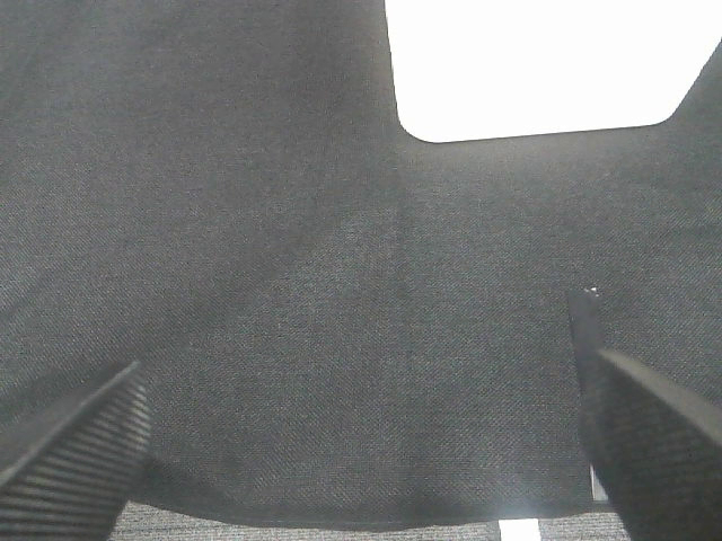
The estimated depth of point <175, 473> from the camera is 12.4 in.
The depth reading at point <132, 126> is 18.4 in.
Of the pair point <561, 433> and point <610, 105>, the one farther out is point <610, 105>.
